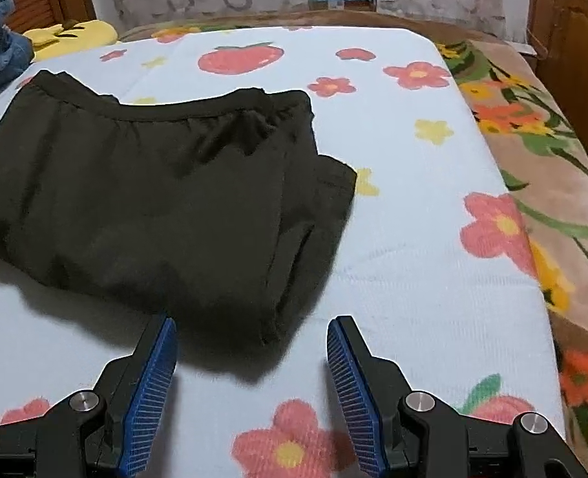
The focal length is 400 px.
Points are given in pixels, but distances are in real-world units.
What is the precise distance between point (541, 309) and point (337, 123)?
0.553 ft

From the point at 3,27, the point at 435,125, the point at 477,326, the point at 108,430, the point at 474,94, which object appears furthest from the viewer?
the point at 474,94

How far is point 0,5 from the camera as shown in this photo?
333 millimetres

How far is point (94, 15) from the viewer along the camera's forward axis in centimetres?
192.2

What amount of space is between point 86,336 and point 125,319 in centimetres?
1.9

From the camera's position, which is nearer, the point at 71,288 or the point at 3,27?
the point at 71,288

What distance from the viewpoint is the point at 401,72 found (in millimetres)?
315

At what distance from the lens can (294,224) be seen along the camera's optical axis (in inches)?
6.49

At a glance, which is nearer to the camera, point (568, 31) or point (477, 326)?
point (477, 326)

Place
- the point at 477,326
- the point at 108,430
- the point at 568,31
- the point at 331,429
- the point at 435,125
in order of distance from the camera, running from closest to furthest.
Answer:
1. the point at 108,430
2. the point at 331,429
3. the point at 477,326
4. the point at 435,125
5. the point at 568,31

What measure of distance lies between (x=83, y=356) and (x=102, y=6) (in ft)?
8.125

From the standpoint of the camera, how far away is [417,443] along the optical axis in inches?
2.86

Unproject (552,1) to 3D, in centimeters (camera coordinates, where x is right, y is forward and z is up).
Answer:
(120.5, 133.4, 103.8)

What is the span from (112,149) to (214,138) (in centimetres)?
5.5

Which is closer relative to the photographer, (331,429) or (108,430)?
(108,430)

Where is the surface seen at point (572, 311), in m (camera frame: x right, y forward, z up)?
(0.356, 0.425, -0.092)

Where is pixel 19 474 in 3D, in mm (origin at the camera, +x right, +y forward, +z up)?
(-54, 59, -49)

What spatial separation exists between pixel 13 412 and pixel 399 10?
210.8 cm

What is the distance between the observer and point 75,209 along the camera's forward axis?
0.546 ft

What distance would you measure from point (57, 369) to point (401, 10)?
2084 millimetres

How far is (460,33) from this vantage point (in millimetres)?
1207

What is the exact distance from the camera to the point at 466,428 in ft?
0.238

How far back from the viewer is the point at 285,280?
0.462ft
